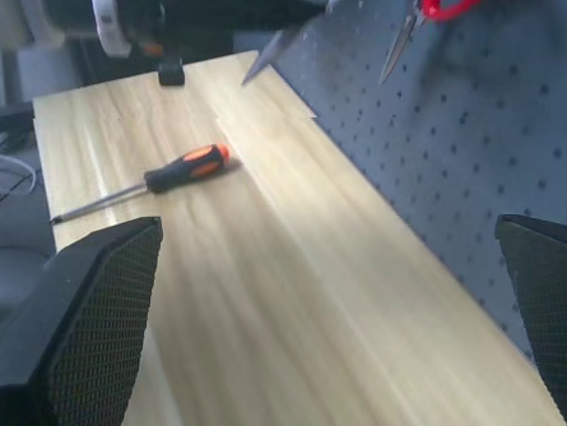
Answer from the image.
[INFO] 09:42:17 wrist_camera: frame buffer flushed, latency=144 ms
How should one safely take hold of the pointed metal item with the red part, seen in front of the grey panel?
By the red part, away from the point
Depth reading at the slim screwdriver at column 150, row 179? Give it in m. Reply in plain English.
The slim screwdriver at column 150, row 179 sits about 0.467 metres away.
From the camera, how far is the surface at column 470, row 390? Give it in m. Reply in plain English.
It's about 0.338 metres away.
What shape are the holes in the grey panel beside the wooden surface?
The holes in the panel are round.
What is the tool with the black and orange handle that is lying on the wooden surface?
A screwdriver
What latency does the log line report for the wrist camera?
The log line reports a latency of 144 ms.
